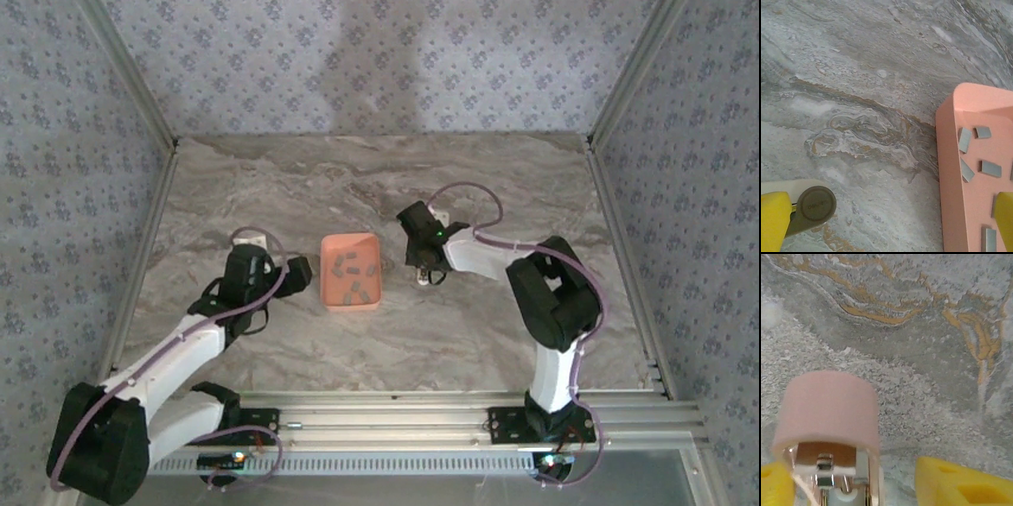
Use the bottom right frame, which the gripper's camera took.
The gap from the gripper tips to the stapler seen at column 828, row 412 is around 53 millimeters.
